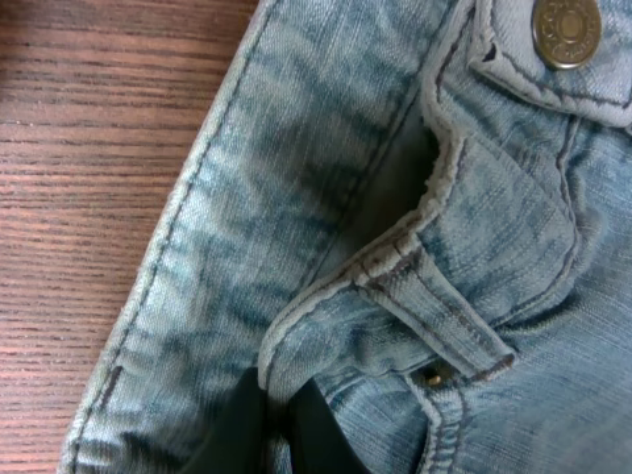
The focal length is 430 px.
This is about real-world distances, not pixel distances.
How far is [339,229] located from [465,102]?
0.04 meters

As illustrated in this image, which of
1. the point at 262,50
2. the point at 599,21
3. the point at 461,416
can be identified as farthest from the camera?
the point at 461,416

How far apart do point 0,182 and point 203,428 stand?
0.246 feet

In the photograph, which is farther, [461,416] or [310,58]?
[461,416]

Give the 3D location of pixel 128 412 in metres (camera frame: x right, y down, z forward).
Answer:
(-0.046, 0.043, 0.101)

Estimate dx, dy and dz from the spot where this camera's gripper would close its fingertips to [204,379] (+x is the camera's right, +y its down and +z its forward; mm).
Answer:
(-19, 1, 9)

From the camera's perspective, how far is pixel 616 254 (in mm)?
134

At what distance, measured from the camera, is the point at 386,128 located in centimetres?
10.2

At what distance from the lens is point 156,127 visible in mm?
89

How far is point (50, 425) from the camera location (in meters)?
0.10

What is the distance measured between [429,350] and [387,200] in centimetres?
4.5

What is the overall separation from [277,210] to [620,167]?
9.8cm

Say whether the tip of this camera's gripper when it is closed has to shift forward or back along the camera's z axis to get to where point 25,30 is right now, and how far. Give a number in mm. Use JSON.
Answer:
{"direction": "back", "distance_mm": 18}

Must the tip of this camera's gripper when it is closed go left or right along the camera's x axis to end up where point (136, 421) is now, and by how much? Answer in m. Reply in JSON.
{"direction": "left", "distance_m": 0.036}

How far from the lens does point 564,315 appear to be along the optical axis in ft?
0.44

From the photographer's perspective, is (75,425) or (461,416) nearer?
(75,425)

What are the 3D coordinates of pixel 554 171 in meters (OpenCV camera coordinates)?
(0.064, -0.017, 0.120)

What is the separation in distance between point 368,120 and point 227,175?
3.5cm

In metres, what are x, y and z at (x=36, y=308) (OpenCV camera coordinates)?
(-0.063, 0.016, 0.091)

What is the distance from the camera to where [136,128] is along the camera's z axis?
0.09 meters

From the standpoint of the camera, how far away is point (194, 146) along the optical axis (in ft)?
0.30

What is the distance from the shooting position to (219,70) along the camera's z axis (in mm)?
89

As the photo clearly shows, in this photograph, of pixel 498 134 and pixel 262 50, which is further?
pixel 498 134

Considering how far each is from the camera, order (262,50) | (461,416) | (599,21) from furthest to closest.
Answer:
1. (461,416)
2. (599,21)
3. (262,50)

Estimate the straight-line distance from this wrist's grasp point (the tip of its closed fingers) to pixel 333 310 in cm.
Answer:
2.6

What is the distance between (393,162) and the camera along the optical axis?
0.344ft
